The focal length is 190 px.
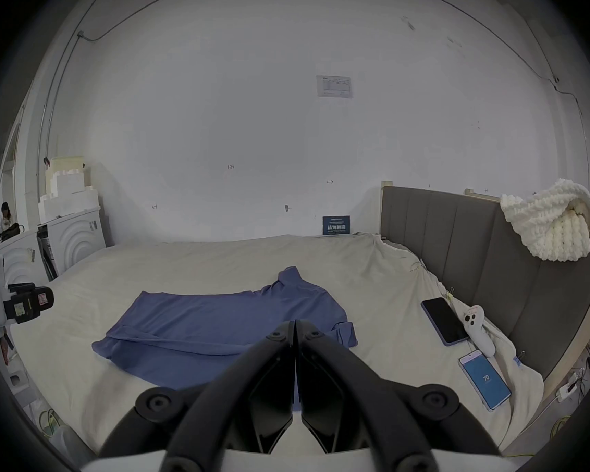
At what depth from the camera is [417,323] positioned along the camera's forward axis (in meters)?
0.386

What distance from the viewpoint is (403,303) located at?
458 mm

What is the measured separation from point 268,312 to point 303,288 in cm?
14.3

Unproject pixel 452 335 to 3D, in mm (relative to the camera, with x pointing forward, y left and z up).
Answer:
(312, -363, -231)

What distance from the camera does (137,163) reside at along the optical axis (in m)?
1.097

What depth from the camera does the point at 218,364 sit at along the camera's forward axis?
0.325 m

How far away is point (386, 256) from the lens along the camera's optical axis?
760mm

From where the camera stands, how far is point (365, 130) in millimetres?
1053

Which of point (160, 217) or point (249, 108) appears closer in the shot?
point (249, 108)

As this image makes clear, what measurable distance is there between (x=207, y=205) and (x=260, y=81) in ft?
2.883

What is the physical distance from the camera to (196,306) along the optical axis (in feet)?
1.653

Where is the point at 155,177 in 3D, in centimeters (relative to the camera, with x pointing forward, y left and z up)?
(113.1, 100.2, 42.1)

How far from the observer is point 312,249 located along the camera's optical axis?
0.932 meters

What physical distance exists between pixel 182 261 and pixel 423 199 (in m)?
1.091

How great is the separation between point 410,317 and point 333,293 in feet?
0.762

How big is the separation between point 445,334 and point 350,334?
23.6cm

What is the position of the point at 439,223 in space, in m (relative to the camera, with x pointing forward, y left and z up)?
(0.541, -0.490, 0.044)

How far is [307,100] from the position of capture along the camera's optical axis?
1009mm

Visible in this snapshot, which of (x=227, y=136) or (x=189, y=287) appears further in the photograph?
(x=227, y=136)

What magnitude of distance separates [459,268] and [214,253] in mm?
1029
